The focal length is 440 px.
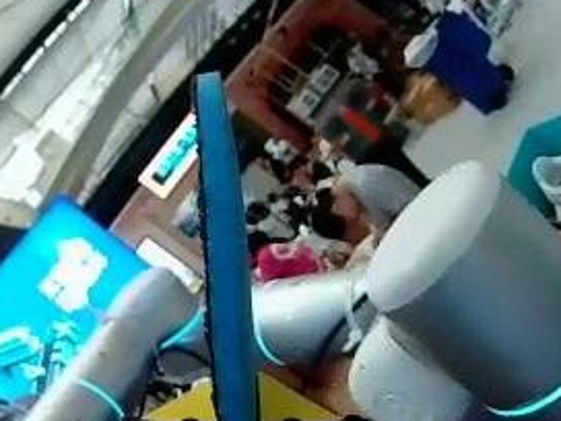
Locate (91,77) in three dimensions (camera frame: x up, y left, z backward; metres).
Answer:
(2.045, 2.833, -5.947)

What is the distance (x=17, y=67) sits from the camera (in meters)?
4.849

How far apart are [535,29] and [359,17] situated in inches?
134.72

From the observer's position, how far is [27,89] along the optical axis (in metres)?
5.152

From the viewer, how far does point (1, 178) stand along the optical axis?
210.10 inches

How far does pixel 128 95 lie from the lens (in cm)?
617.3

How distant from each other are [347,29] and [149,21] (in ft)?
10.148

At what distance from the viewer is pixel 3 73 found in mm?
4703

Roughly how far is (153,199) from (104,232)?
5.430m

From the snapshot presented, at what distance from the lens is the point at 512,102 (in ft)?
10.424

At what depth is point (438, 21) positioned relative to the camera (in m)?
3.246

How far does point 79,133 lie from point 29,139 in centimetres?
77.3

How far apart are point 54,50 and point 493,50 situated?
222.14 inches

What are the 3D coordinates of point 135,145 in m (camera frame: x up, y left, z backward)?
(1.075, 2.368, -6.792)

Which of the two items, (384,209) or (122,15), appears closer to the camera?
(384,209)

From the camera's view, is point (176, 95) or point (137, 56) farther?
point (176, 95)

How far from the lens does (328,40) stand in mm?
6542

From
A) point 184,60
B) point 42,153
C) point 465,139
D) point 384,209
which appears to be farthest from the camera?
point 184,60

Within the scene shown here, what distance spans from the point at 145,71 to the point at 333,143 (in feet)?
10.126

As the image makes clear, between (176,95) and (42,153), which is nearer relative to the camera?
(42,153)

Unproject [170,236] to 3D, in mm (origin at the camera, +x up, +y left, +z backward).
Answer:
(-398, 1698, -6558)

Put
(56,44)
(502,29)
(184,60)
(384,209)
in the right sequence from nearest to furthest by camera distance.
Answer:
(384,209) < (502,29) < (56,44) < (184,60)

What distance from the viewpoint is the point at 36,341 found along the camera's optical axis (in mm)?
1249
